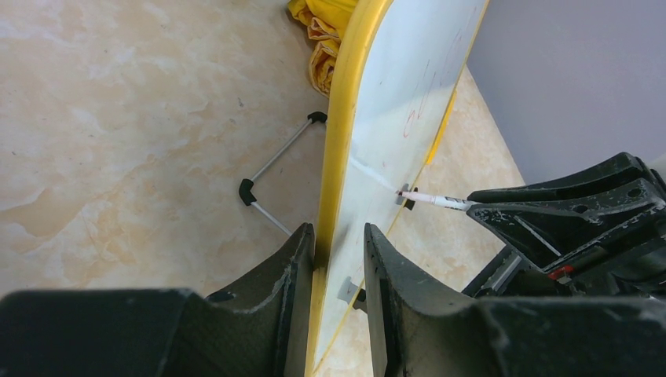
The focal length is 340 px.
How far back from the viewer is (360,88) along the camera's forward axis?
0.090 meters

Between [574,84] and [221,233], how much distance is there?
2.464ft

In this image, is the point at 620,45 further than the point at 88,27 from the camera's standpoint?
Yes

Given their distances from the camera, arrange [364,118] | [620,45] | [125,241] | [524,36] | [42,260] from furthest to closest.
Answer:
[524,36]
[620,45]
[125,241]
[42,260]
[364,118]

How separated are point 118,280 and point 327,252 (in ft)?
0.612

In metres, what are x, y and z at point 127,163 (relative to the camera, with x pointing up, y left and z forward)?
(0.019, 0.165, 0.263)

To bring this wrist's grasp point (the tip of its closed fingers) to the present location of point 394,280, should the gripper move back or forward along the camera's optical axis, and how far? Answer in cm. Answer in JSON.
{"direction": "back", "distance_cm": 6.5}

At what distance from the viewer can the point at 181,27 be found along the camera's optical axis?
334 mm

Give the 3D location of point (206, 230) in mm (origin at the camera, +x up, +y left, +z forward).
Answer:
(-35, 110, 284)

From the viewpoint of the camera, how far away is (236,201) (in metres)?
0.309

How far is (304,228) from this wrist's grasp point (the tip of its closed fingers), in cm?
2.0

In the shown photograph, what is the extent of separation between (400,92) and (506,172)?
2.114 ft

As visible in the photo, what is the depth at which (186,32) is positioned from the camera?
0.336 metres

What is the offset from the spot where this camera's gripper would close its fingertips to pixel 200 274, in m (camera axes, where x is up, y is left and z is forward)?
(-0.049, 0.110, 0.120)

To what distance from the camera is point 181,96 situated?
310mm

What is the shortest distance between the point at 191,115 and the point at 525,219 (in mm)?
304

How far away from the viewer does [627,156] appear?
0.255 meters

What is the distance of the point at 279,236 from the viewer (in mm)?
324

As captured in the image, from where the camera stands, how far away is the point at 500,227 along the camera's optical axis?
288 millimetres

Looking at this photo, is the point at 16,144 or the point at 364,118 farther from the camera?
the point at 16,144

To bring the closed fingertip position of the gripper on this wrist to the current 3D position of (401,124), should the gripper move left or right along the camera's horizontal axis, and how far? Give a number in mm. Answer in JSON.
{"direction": "right", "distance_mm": 32}

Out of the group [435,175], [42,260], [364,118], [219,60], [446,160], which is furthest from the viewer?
[446,160]

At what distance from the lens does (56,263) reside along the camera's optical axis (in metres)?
0.217

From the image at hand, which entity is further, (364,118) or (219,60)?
(219,60)

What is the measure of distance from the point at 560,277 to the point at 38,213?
1.270ft

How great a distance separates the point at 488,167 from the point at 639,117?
11.61 inches

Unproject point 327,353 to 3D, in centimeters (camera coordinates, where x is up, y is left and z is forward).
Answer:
(-15.1, 1.1, 30.8)
